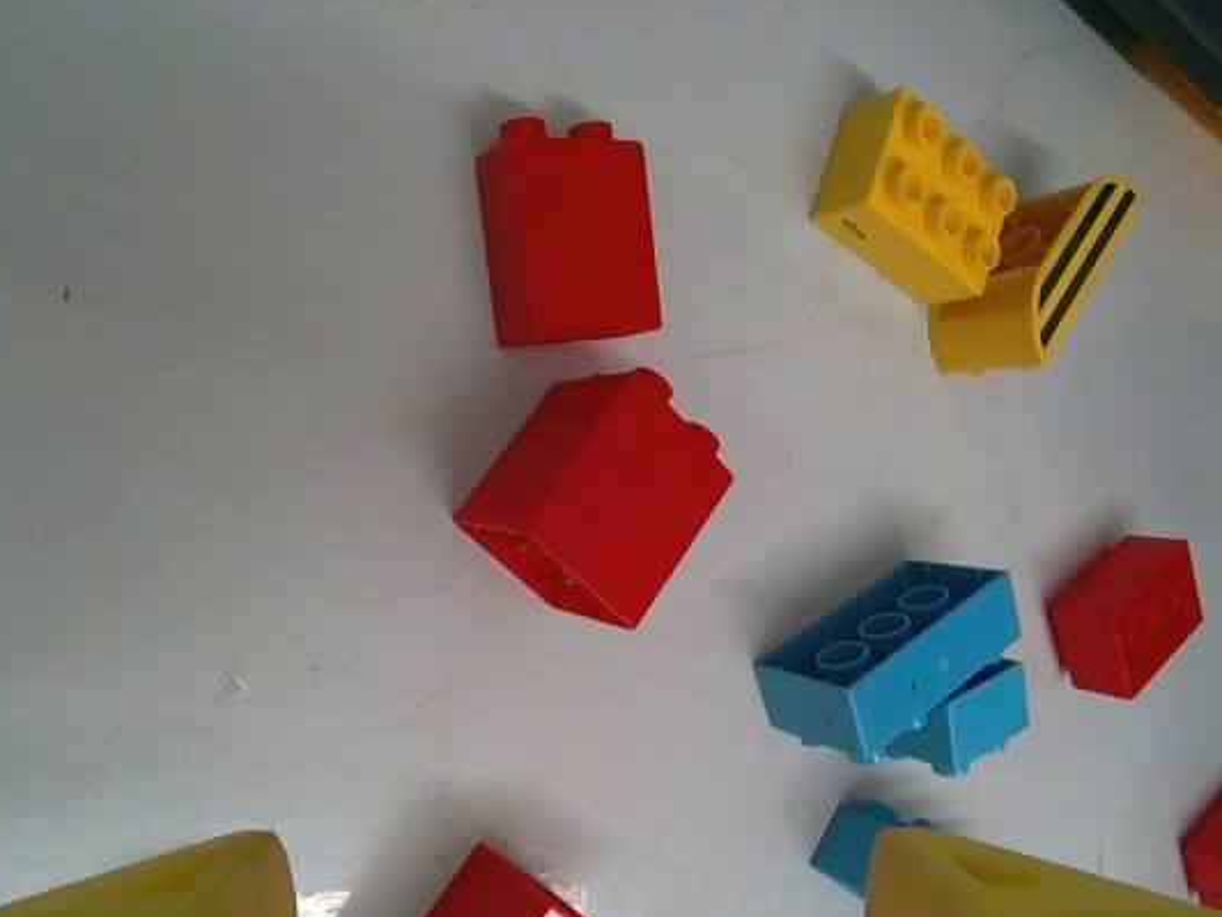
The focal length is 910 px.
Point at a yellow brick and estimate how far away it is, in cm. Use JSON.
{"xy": [913, 198], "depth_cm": 21.6}
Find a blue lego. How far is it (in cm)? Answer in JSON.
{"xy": [855, 681], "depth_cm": 20.6}
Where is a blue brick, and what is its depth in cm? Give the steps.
Position in the image: (846, 846)
Edges: (840, 886), (891, 809)
Size in the image = sqrt((891 - 840)**2 + (886 - 809)**2) = 92 px
Actual size ~ 2.5 cm
Depth = focal length * actual size / size in the image = 910 * 2.5 / 92 = 24.7 cm
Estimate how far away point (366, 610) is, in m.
0.178
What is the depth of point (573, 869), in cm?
20.7
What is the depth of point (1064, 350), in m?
0.287
